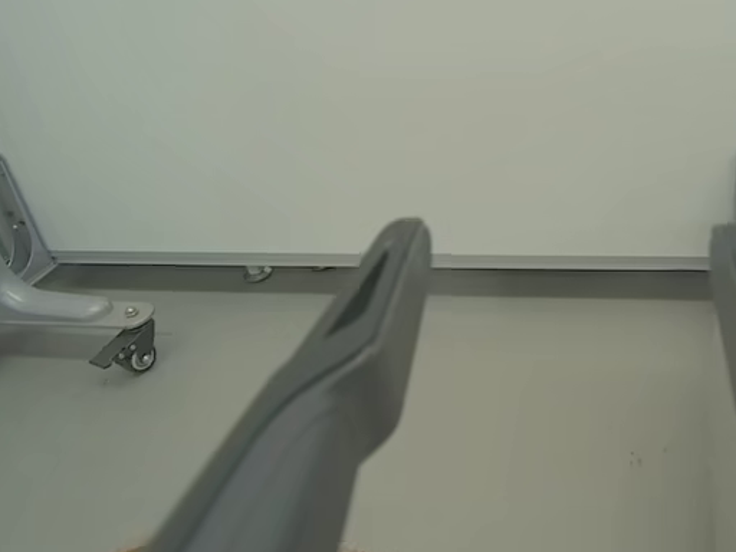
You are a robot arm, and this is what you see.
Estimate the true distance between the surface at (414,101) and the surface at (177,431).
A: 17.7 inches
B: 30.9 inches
A
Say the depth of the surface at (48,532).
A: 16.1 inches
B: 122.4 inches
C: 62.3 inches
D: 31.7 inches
D
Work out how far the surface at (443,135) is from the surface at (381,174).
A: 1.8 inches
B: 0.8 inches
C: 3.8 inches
C
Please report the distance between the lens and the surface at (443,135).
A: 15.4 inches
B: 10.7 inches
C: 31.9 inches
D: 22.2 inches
C
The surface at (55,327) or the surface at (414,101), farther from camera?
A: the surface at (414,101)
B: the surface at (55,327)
B
